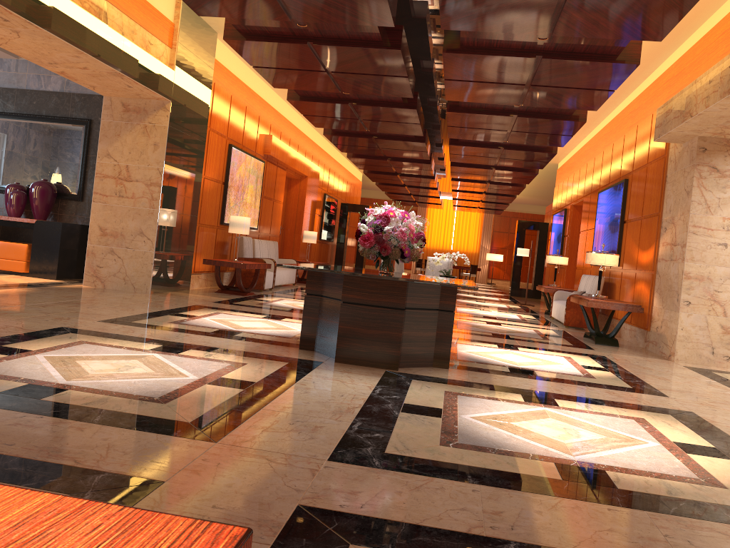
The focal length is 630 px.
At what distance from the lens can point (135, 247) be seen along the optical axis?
8952 millimetres

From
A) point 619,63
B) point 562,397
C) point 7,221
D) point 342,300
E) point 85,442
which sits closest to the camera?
point 85,442

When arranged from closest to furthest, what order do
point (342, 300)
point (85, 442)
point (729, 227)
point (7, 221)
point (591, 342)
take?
point (85, 442) → point (342, 300) → point (729, 227) → point (591, 342) → point (7, 221)

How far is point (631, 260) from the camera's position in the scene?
9.73 metres

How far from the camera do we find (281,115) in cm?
1437

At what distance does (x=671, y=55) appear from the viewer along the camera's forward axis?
9.02 metres

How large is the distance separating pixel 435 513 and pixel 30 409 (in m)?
1.99

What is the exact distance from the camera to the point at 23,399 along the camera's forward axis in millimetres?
3145

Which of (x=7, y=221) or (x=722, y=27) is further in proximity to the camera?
(x=7, y=221)

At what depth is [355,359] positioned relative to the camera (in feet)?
16.7

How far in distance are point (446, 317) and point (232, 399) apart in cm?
232

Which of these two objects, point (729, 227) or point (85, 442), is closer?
point (85, 442)

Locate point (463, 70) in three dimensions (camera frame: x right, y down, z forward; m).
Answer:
(1.21, -2.21, 7.82)

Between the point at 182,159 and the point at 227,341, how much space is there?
4693 mm

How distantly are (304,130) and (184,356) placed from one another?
1257 centimetres

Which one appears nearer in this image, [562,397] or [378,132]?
[562,397]

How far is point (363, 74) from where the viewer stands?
8503mm

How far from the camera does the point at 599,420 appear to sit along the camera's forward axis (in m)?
4.06

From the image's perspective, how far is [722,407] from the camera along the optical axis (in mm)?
4996

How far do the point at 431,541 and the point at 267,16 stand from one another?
589cm

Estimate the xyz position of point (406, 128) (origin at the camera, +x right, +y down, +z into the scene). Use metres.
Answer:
(0.78, -2.23, 11.77)

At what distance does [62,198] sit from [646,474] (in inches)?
383

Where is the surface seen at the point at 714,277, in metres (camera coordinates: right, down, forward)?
(4.18, 0.35, 7.55)
